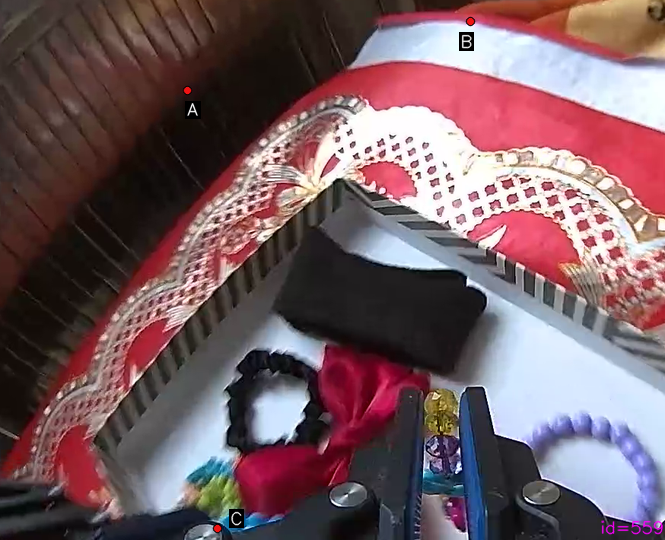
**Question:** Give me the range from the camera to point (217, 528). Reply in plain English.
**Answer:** Looking through the camera, point (217, 528) is about 7.0 centimetres away.

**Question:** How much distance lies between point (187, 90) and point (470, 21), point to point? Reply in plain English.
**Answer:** The distance of point (187, 90) from point (470, 21) is about 30.8 centimetres.

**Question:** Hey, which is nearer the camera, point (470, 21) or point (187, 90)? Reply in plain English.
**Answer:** In the depth comparison of point (470, 21) and point (187, 90), the closer one is point (470, 21).

